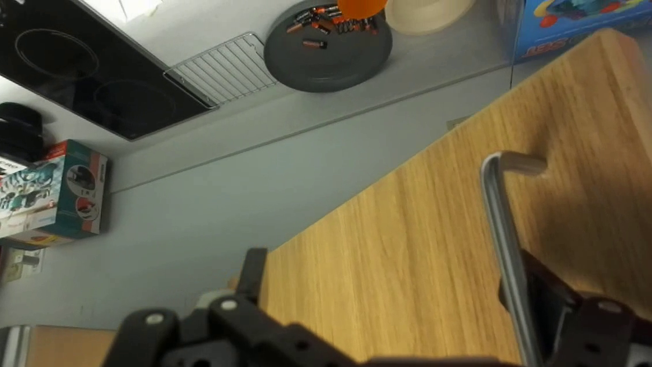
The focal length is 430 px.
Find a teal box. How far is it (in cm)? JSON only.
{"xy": [48, 196], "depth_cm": 111.2}
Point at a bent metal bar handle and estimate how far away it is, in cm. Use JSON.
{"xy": [506, 249], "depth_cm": 14.5}
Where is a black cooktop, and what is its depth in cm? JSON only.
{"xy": [69, 63], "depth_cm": 89.4}
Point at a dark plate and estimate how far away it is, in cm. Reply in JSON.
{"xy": [327, 58], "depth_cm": 90.2}
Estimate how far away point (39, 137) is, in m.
1.117
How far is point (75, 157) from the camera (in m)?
1.168
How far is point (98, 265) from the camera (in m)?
1.211
